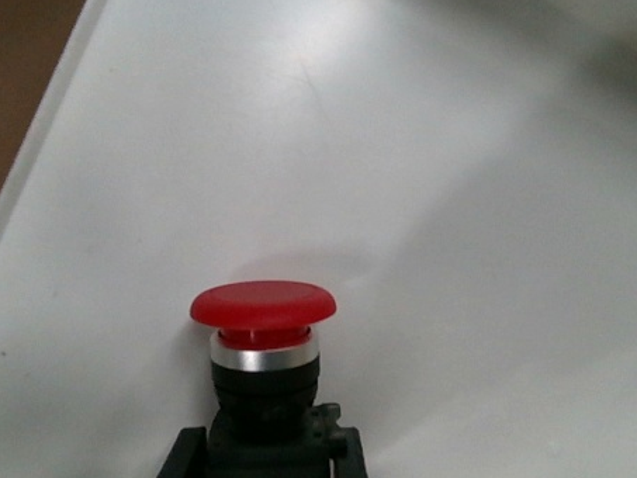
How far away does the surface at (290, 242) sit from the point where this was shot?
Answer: 16.9 cm
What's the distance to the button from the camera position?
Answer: 13.6 cm
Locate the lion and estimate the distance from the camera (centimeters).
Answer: I don't see the lion anywhere in the frame.
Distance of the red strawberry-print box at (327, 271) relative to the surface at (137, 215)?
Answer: This photo doesn't show any red strawberry-print box.
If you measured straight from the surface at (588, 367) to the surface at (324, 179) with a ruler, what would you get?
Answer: 10.7 cm
